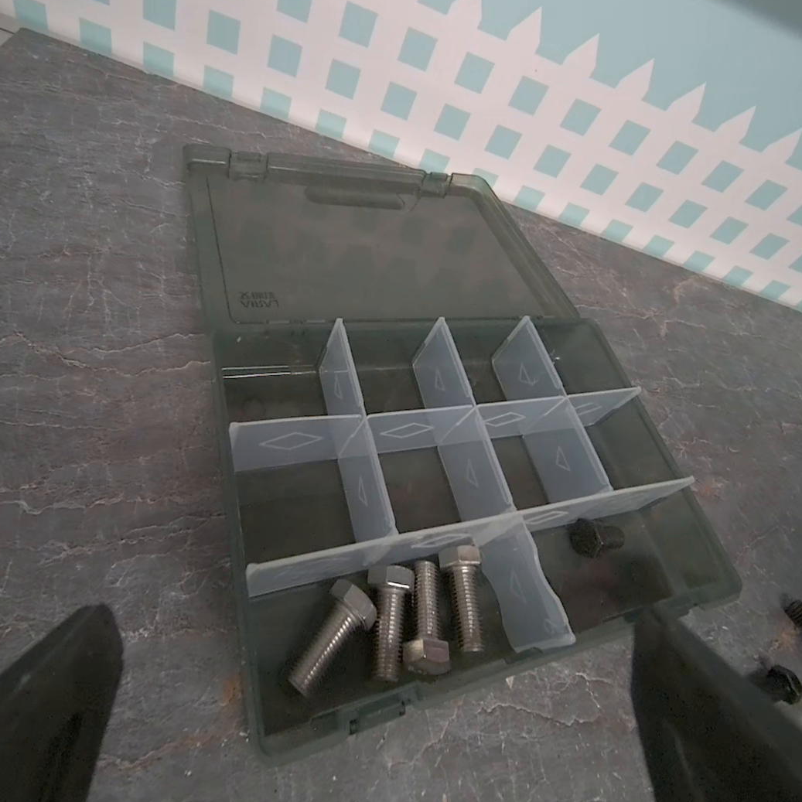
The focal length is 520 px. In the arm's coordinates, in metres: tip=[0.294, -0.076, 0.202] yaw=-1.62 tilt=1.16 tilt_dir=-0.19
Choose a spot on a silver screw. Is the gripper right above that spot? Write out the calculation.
Silver screw: pixel (351, 616)
Spot straight below the gripper: (243, 724)
Offset right in the image ≈ 0.051 m
Offset up in the image ≈ 0.046 m
Image right, in the arm's axes = (cos(yaw), sin(yaw)) = (cos(-1.62), sin(-1.62)) = (-0.049, -0.999)
Image up, in the arm's axes = (-sin(yaw), cos(yaw)) = (0.999, -0.049)
Move = offset right × image right + offset up × image up = 0.051 × (-0.049, -0.999) + 0.046 × (0.999, -0.049) = (0.043, -0.053) m
Goal = tip + move = (0.294, -0.076) + (0.043, -0.053) = (0.337, -0.129) m
Length of the move = √(0.043² + (-0.053)²) = 0.068 m
Lined up (within 0.02 m)? 0.068 ≥ 0.02, so no
